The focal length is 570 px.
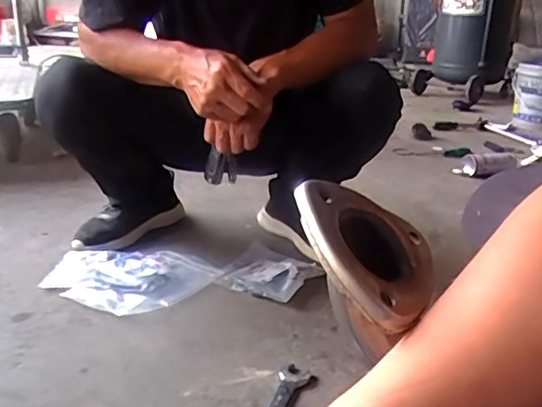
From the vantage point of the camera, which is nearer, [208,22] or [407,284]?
[407,284]

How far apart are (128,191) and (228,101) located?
1.303ft

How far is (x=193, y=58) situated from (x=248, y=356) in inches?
16.41

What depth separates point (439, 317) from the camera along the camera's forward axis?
1.123ft

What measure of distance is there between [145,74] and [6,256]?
1.457ft

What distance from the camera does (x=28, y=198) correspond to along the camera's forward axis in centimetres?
133.4

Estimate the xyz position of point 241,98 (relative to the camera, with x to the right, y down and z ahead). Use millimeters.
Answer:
(-39, -139, 756)

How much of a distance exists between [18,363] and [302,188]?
54.6 centimetres

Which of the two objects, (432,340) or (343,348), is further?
(343,348)

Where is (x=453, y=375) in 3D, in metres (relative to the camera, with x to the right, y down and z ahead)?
(0.099, 0.094, 0.311)

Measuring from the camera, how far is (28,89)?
1866mm

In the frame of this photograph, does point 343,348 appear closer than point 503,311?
No

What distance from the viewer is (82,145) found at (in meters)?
0.95

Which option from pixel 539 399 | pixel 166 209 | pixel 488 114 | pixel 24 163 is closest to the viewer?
pixel 539 399

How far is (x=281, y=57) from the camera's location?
2.823 ft

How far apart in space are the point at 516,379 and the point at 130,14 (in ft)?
2.60

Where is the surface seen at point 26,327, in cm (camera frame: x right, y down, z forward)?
(-35.3, 17.9, 82.5)

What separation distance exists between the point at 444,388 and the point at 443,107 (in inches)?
103.60

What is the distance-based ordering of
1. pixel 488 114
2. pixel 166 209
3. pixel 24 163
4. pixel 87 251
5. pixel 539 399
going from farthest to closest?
pixel 488 114, pixel 24 163, pixel 166 209, pixel 87 251, pixel 539 399

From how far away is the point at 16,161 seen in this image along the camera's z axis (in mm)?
1566

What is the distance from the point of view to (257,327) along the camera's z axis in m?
0.84

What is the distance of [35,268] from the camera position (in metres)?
1.00

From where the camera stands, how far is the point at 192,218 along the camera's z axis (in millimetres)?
1239
